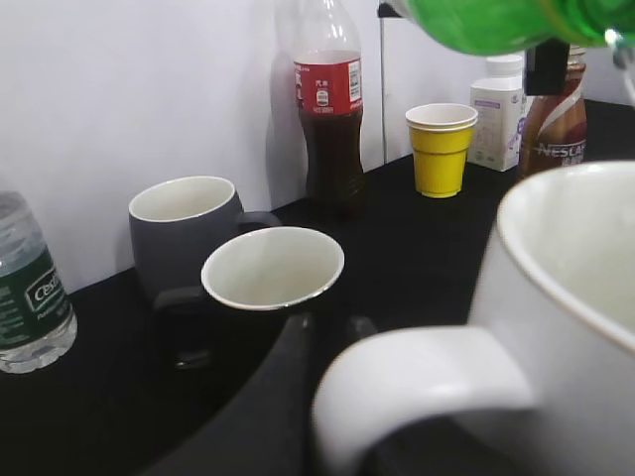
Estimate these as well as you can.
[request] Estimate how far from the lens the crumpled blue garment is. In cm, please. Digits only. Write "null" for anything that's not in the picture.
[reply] null
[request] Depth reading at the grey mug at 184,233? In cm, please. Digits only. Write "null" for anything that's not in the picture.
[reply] 33.4
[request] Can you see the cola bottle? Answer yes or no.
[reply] yes
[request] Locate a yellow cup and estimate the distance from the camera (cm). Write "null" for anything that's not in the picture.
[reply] 439,149, 48.5cm
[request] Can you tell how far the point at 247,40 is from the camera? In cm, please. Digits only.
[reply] 44.5
